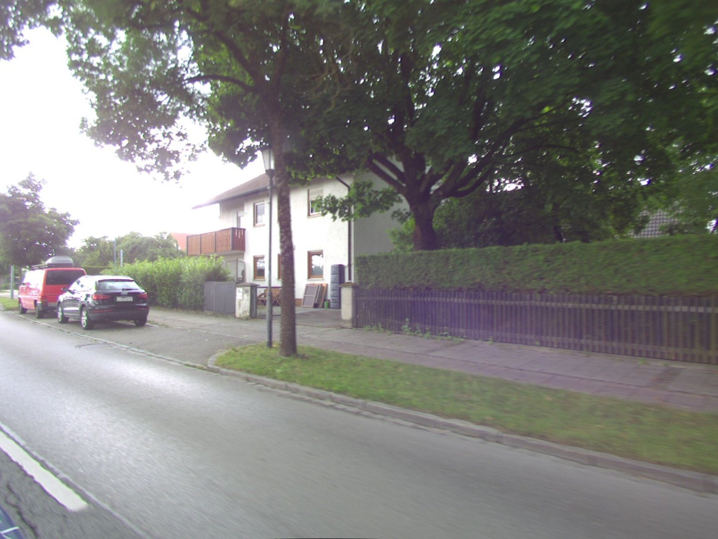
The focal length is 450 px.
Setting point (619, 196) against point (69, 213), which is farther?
point (69, 213)

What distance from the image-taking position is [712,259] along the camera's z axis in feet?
23.8

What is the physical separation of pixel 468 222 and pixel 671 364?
7514 mm

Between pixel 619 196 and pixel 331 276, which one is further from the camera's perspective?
pixel 331 276

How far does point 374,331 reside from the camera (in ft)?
38.1

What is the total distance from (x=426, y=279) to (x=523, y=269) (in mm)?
2271

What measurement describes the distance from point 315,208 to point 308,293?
7.62 m

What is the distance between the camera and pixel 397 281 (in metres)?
11.2

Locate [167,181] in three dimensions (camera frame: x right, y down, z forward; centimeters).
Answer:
(-399, -178, 904)

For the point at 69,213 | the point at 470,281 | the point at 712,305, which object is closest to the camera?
the point at 712,305

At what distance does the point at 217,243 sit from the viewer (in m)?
24.1

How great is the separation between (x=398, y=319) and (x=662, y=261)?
18.4 feet

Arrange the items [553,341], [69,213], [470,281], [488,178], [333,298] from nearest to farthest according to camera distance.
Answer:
1. [553,341]
2. [470,281]
3. [488,178]
4. [333,298]
5. [69,213]

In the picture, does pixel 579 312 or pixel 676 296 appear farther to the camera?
pixel 579 312

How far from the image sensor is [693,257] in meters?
7.38

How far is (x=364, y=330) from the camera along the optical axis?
1188 centimetres

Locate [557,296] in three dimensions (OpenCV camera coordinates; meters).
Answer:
(3.78, 0.50, 8.88)

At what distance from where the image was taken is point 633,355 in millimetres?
7904

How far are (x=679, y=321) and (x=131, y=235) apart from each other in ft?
129

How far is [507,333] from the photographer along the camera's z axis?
9286mm

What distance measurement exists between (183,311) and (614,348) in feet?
55.1

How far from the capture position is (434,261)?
34.8ft

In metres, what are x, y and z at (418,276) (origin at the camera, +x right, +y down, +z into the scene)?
(1.41, 0.17, 10.85)
